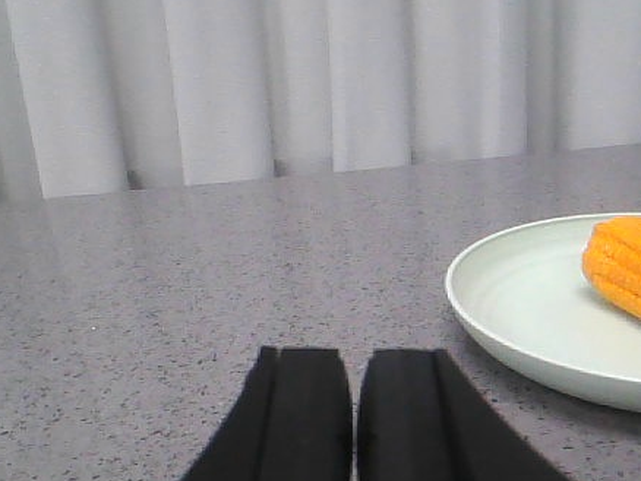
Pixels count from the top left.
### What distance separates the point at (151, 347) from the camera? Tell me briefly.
About 38.7 cm.

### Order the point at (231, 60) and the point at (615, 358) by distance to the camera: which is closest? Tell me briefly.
It's the point at (615, 358).

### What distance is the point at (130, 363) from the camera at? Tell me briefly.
Approximately 37.3 cm.

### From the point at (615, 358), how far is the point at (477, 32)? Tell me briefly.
~44.3 cm

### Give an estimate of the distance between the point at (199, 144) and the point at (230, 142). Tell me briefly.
approx 3.0 cm

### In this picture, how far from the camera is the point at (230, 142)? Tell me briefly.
It's about 71.3 cm away.

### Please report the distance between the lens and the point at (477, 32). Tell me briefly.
The camera is 68.4 cm from the point at (477, 32).

